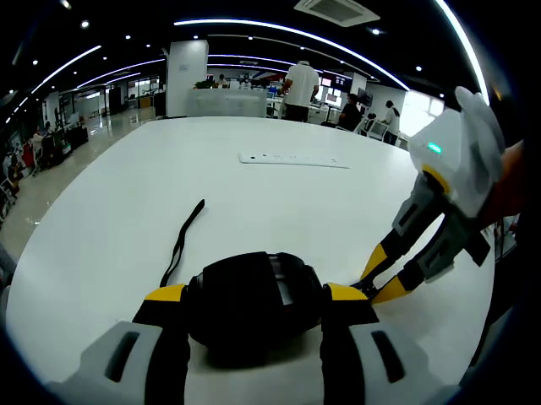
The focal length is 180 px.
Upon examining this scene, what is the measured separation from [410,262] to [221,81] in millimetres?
6480

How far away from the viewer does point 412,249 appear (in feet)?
0.719

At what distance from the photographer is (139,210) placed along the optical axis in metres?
0.220

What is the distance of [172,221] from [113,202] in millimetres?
132

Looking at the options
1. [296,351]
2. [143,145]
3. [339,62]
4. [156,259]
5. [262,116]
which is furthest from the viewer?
[339,62]

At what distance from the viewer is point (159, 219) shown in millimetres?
212

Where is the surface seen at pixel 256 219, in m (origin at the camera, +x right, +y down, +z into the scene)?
(-0.009, 0.018, 0.239)

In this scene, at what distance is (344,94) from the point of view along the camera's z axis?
3.053 m

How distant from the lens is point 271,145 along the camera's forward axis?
0.496 metres

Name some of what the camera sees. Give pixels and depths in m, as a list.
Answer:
- black tape measure (254, 297): 0.078 m

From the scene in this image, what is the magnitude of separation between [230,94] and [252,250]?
3.021 feet

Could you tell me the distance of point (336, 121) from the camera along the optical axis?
3167 mm

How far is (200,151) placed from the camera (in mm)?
412

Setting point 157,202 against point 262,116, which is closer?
point 157,202

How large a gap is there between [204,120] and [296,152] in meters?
0.522

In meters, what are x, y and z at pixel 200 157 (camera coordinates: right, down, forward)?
(-0.143, -0.112, 0.382)

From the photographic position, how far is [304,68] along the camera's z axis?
211.4 centimetres

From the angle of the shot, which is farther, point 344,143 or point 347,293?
point 344,143
